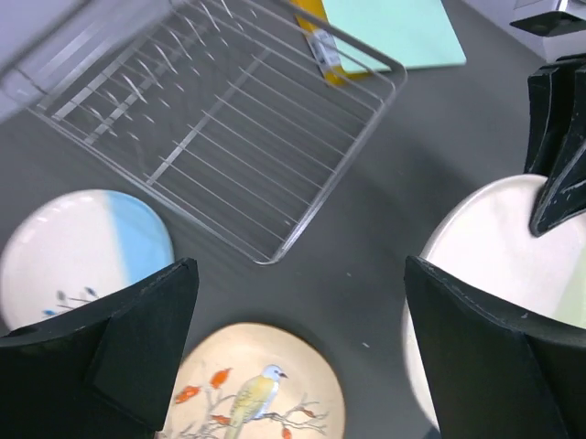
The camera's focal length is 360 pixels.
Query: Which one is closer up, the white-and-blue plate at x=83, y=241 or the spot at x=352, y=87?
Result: white-and-blue plate at x=83, y=241
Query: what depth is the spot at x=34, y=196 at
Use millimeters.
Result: 478
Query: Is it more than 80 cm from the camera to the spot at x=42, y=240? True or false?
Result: False
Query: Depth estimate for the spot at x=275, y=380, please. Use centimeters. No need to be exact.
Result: 42
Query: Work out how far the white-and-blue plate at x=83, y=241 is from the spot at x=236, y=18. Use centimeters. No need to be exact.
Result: 43
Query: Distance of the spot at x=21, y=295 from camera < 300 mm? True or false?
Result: False
